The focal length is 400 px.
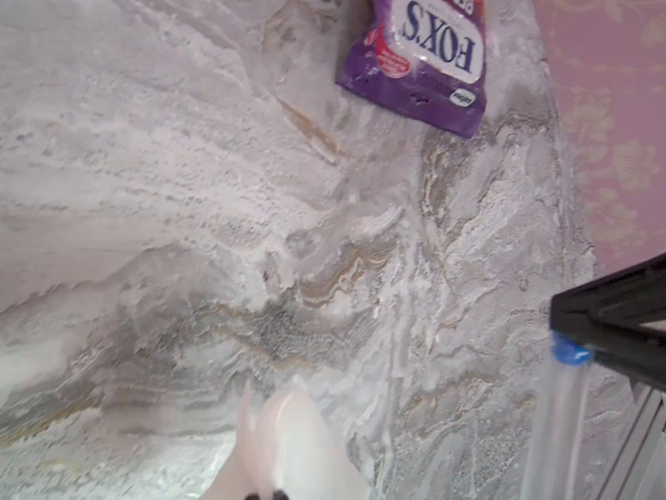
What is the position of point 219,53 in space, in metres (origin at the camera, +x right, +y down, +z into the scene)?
(-0.061, -0.095, 0.212)

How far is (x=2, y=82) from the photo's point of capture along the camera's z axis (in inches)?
5.74

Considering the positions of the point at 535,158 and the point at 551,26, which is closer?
the point at 535,158

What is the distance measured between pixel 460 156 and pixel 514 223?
0.279 feet

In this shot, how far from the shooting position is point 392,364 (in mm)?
271

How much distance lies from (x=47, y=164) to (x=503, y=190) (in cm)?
34.4

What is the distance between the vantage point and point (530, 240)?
402 mm

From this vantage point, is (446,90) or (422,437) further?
(446,90)

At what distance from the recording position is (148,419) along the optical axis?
166mm

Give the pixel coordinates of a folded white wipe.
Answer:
[297, 435]

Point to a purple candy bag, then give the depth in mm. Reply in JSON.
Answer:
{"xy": [420, 34], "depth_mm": 274}

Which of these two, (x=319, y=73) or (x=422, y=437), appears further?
(x=422, y=437)

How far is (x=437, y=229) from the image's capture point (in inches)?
12.40

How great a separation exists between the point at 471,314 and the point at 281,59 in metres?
0.222

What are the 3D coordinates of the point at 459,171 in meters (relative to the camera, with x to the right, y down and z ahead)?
(0.094, -0.055, 0.340)

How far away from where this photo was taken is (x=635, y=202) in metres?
0.525

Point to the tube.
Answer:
(547, 465)

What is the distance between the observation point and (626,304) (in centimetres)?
17.7

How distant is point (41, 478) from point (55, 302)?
65mm

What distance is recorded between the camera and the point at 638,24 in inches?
18.52
